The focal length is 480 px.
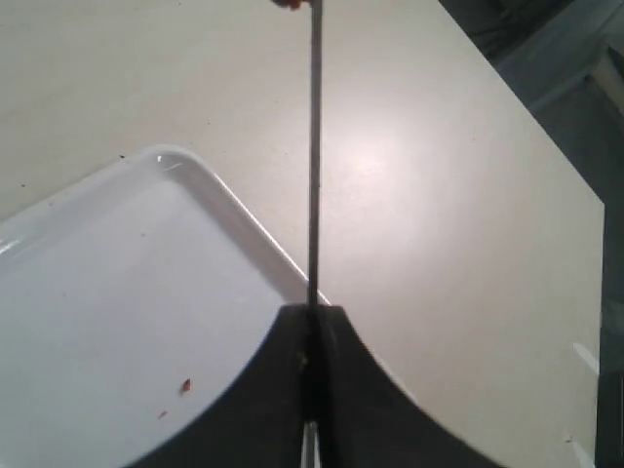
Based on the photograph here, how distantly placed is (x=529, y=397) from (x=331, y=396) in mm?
401

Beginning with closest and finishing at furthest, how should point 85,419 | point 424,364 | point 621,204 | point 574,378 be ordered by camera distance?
point 85,419, point 424,364, point 574,378, point 621,204

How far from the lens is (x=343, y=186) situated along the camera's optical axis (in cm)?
39.1

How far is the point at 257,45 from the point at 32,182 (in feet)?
0.756

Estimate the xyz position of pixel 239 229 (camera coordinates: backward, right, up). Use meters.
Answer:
(-0.300, -0.044, -0.011)

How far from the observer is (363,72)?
49.9 centimetres

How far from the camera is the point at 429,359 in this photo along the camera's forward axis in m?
0.357

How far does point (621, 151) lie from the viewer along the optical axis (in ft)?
5.664

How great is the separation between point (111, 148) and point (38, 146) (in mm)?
37

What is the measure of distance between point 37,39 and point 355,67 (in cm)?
29.9

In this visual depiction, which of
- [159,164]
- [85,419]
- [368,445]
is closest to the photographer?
[368,445]

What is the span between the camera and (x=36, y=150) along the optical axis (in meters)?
0.250

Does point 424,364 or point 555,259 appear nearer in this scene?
point 424,364

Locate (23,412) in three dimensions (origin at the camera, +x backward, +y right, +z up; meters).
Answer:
(-0.194, -0.115, -0.080)

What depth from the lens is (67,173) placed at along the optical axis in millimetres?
254

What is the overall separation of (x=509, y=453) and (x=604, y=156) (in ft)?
5.419

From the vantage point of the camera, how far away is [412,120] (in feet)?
1.698

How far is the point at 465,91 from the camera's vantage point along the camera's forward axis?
0.649m

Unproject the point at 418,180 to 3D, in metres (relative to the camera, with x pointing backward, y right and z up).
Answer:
(-0.468, 0.106, 0.031)

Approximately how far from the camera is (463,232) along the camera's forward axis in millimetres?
473

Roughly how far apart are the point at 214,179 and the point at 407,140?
25.3cm

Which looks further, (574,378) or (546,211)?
(546,211)

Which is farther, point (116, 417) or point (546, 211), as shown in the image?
point (546, 211)
